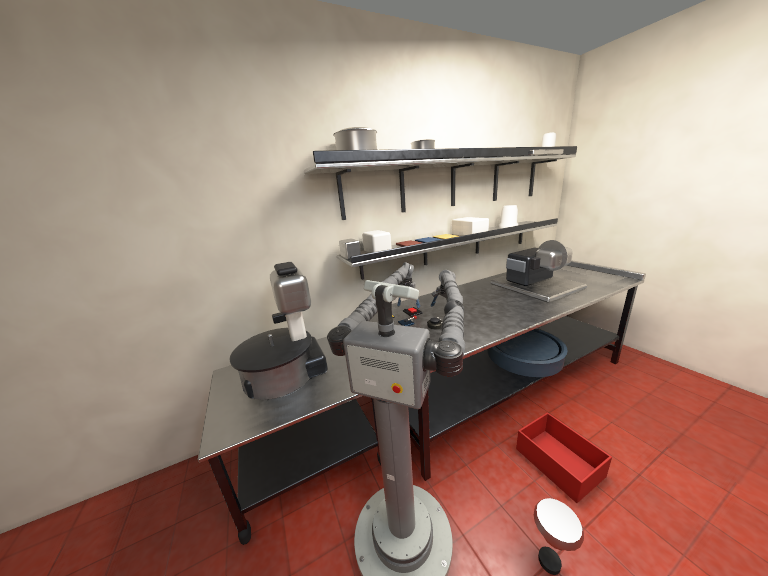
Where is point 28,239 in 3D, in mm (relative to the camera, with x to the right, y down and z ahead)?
(-1877, -256, 1421)

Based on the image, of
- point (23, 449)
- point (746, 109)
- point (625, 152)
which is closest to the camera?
point (23, 449)

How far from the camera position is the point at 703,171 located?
2236 millimetres

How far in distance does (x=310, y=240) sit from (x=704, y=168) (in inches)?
129.31

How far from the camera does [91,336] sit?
164.4 cm

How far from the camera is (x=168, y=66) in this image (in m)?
1.480

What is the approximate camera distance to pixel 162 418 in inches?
76.64

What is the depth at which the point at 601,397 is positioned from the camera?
2.346 meters

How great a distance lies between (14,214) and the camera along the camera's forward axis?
1.376 m

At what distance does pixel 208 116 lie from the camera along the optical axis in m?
1.611

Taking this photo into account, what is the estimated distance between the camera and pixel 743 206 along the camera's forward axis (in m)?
2.096

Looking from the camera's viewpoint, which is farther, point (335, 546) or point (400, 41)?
point (400, 41)

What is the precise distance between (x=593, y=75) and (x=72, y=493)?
5.611 meters

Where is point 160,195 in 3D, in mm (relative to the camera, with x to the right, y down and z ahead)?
(-1338, -554, 1611)

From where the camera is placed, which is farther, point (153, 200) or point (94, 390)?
point (94, 390)

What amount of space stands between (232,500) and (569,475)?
1.930 meters

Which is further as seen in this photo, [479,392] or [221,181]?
[479,392]

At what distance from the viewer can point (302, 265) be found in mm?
2101

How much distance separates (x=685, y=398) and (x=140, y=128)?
14.314 ft

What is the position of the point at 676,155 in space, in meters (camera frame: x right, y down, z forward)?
(2.557, -1.158, 2.352)

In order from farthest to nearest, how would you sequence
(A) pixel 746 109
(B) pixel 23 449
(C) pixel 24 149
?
(A) pixel 746 109, (B) pixel 23 449, (C) pixel 24 149

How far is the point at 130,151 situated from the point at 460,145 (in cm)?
237.4

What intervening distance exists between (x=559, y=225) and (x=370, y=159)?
9.168 feet
